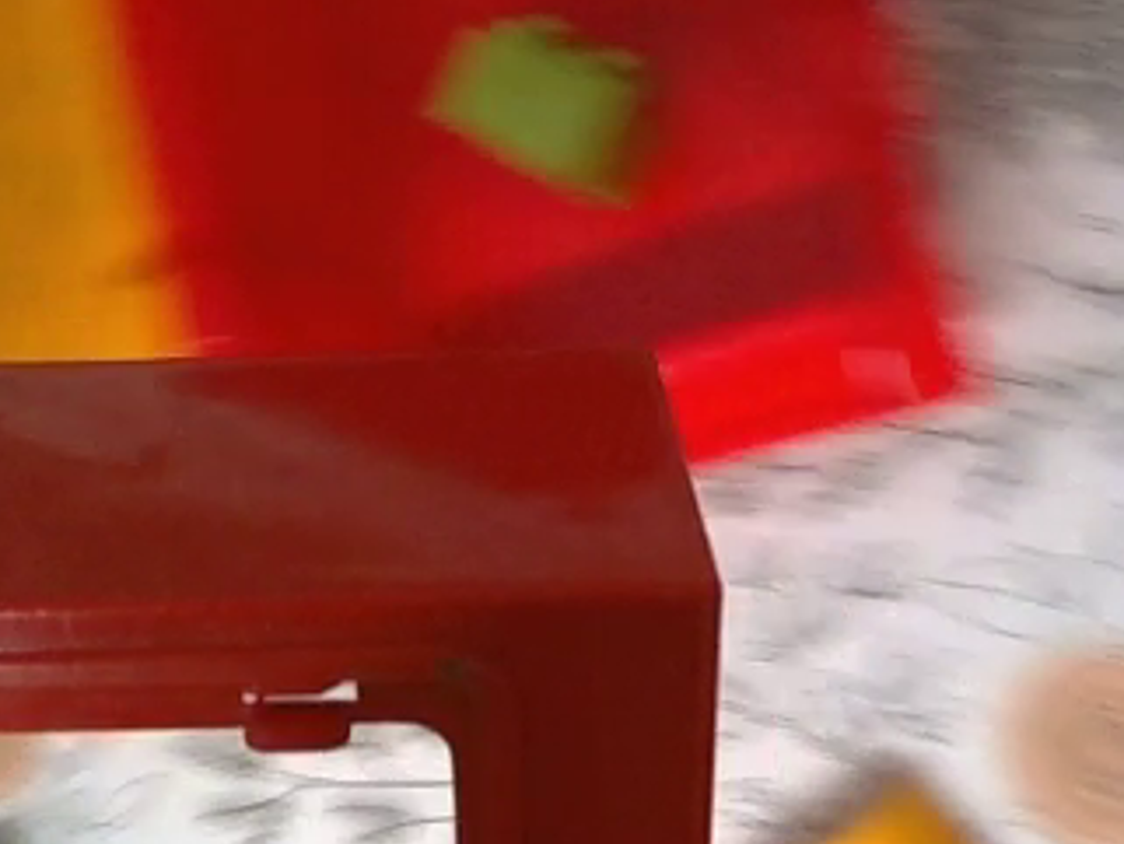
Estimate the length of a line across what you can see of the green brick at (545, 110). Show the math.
True size ≈ 2.6 cm
Opposite edges: (518, 169), (578, 43)
Apparent size = √((578 − 518)² + (169 − 43)²) = 140 px
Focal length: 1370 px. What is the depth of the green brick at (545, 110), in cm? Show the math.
Distance = focal length × true size ÷ apparent size = 1370 × 2.6 ÷ 140 = 25.4 cm
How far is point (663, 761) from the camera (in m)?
0.063
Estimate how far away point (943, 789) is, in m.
0.256
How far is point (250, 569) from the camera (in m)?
0.062
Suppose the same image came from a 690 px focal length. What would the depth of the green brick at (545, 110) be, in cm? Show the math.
Distance = focal length × true size ÷ apparent size = 690 × 2.6 ÷ 140 = 12.8 cm
